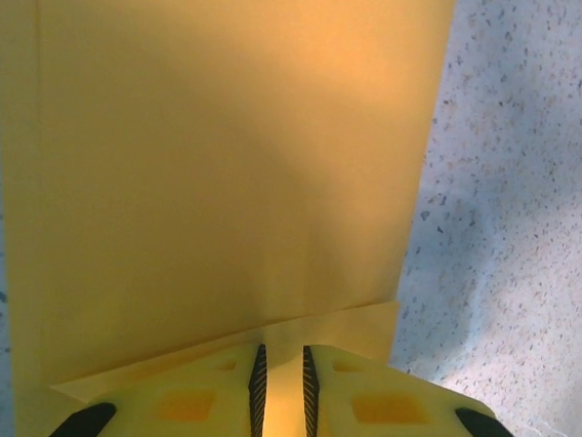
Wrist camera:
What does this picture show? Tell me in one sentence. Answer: A gripper with two yellow fingers is over a large yellow-orange piece of folded paper, possibly an envelope, lying on a pale speckled table.
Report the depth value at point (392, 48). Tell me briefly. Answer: Approximately 0.098 m.
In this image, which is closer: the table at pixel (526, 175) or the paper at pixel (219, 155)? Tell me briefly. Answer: The paper is closest.
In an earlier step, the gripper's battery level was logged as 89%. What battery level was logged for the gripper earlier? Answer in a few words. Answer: It was 89%
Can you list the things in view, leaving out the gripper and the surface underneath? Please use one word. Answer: Paper
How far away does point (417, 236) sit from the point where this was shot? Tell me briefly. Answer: Roughly 0.127 m.
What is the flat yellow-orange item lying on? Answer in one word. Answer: Table
